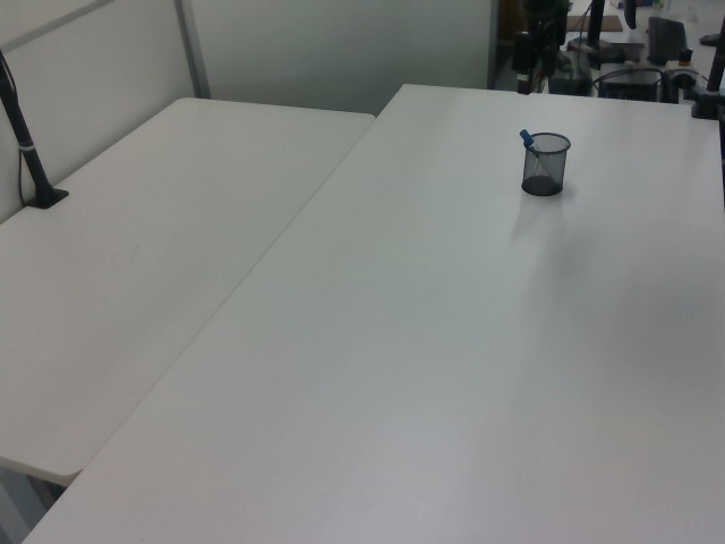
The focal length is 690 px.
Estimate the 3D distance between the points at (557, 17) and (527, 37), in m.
0.059
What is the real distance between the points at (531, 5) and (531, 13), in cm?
1.2
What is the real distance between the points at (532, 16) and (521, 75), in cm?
8.9
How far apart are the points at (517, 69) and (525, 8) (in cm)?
9.1
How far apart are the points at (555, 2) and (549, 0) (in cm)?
1.0
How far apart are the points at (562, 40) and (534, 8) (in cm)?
12.6
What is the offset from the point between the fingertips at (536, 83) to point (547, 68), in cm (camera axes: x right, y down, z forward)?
2.4, -3.1, 2.1
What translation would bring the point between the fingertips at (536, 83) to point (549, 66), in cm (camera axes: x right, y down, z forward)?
2.7, -3.3, 1.6
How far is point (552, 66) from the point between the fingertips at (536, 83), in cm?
4.7
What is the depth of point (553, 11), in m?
1.049
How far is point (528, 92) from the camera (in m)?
1.116
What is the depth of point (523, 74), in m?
1.097
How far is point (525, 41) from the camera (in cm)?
105.5
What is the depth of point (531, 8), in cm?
105.5
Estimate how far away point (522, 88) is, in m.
1.112
